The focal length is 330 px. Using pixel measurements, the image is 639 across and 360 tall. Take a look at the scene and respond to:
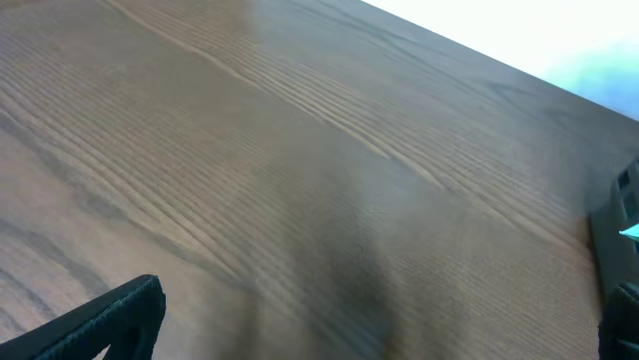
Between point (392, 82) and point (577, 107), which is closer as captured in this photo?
point (392, 82)

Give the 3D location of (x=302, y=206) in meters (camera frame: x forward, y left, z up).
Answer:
(0.266, 0.016, -0.022)

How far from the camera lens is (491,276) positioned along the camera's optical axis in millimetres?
258

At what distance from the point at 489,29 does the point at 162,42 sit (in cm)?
48.7

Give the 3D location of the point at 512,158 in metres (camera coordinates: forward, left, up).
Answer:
(0.365, -0.216, 0.024)

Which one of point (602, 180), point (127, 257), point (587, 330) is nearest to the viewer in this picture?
point (127, 257)

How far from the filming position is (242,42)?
1.357 feet

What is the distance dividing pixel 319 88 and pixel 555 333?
0.32 meters

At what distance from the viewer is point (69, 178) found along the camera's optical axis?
0.793 ft

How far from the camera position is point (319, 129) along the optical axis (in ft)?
1.09

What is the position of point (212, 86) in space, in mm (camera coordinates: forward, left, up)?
(345, 117, 100)

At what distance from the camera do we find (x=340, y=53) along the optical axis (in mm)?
444

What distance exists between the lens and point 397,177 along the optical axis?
1.016 ft

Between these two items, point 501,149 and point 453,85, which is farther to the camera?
point 453,85

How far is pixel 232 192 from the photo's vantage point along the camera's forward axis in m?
0.26

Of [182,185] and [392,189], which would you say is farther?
[392,189]

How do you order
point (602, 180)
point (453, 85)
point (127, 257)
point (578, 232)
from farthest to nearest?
point (453, 85)
point (602, 180)
point (578, 232)
point (127, 257)

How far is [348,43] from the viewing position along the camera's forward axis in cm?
46.9

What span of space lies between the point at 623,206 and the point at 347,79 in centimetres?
29.8

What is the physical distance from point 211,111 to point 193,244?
0.481 ft

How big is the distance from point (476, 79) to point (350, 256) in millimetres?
370

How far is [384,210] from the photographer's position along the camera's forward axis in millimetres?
280

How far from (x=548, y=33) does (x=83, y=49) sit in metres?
0.62
